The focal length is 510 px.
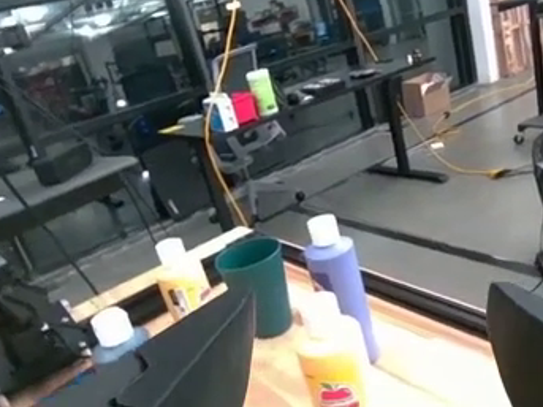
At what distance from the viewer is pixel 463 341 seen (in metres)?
0.519

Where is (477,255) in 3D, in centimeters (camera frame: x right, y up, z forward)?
(96.1, -24.3, 229.2)

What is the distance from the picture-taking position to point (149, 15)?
402.4 centimetres

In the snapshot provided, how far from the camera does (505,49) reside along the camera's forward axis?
5.181m

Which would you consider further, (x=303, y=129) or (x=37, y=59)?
(x=303, y=129)

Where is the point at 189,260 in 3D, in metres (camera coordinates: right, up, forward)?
(-0.087, -0.062, 0.569)

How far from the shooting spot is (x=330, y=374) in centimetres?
35.3

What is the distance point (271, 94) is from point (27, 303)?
205.4 centimetres

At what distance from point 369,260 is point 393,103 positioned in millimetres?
1326

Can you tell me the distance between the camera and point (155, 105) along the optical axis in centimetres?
390.6

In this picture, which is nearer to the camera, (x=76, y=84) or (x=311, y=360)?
(x=311, y=360)

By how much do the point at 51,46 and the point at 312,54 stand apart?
81.44 inches

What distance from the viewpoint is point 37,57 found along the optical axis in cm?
374.1

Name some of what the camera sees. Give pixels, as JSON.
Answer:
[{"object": "dark round cup", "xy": [255, 281]}]

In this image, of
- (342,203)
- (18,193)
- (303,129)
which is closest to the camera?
(18,193)

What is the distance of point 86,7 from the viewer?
151.09 inches

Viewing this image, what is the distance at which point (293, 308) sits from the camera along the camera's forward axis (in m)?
0.678

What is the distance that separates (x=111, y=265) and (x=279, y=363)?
10.402ft
